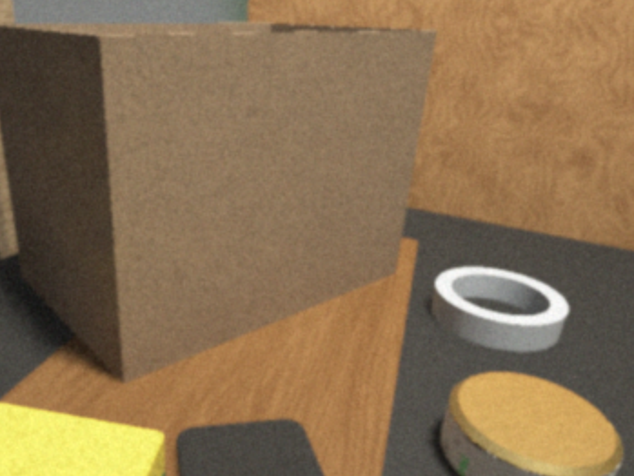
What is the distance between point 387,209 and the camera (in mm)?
517

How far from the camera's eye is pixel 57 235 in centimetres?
38.2

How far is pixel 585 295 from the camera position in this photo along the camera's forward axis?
56.0 centimetres

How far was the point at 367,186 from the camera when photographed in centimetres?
48.3

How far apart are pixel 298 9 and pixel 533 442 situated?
697 millimetres

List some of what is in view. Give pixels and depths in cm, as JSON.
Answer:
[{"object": "can", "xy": [531, 444], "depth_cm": 30.1}]

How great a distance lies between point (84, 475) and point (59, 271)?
0.20 metres

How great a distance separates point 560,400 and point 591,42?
0.51 meters

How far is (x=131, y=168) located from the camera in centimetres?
30.9

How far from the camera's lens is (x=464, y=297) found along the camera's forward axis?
1.740 feet

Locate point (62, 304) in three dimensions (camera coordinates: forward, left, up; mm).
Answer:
(409, 202, -53)

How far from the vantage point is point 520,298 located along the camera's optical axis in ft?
1.71

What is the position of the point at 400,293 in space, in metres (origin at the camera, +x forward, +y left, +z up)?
(0.523, -0.074, -0.052)

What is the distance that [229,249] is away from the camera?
387 mm
